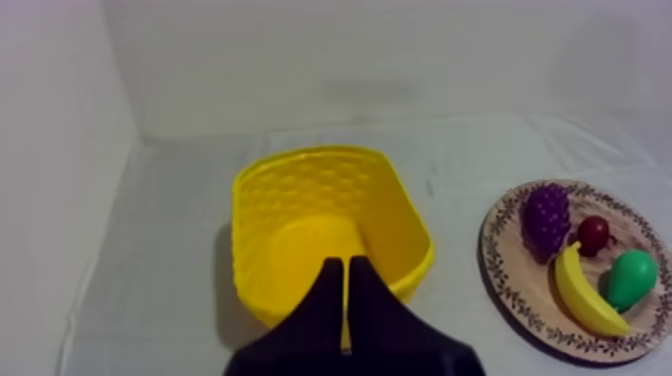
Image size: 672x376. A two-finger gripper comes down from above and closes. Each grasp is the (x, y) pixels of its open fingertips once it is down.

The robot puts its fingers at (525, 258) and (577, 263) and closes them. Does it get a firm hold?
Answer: No

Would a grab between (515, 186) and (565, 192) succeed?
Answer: No

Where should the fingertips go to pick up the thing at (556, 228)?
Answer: [[518, 216], [572, 223]]

